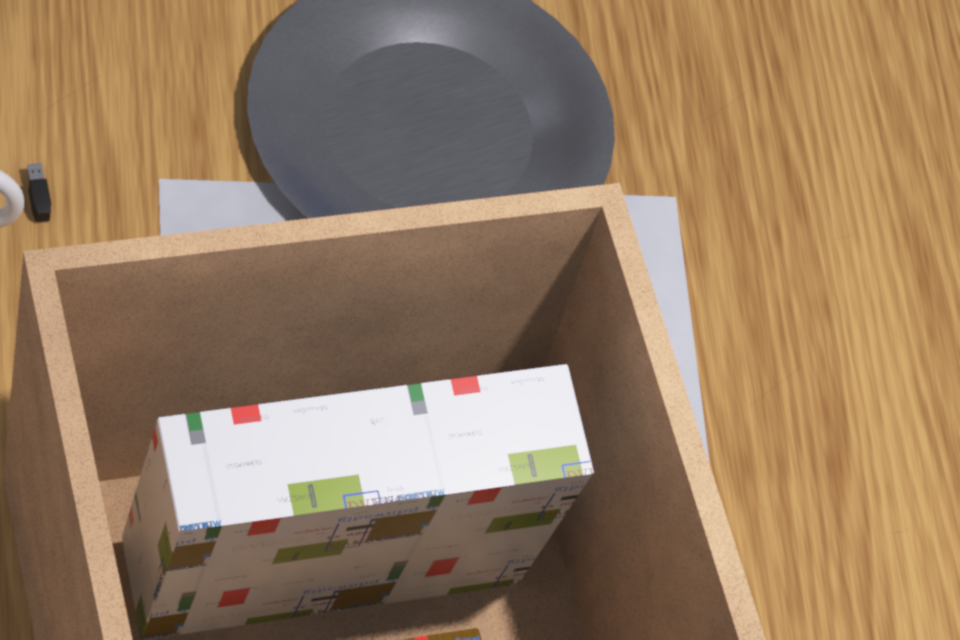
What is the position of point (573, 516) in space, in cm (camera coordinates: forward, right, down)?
(168.5, 5.0, 10.5)

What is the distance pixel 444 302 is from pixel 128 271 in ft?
0.594

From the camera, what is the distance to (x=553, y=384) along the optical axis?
1.563 m

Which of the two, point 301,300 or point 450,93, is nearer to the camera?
point 301,300

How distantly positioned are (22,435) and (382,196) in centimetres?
31.6

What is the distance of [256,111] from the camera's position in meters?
1.819

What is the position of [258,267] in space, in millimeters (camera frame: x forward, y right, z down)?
(1544, -108, -26)

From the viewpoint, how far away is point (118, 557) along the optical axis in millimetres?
1669

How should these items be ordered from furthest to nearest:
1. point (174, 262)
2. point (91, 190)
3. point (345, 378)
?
1. point (91, 190)
2. point (345, 378)
3. point (174, 262)

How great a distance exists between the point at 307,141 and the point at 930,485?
406 millimetres

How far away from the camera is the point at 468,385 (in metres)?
1.554

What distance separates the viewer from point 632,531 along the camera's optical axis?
1591mm

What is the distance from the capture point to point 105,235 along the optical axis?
177.8cm

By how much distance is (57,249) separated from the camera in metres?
1.507

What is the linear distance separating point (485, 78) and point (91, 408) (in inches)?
14.80

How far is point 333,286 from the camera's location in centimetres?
157.7

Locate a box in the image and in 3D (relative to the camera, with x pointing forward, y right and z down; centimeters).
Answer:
[351,499], at (151.7, -6.2, 8.6)

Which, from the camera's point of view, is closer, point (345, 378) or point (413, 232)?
point (413, 232)
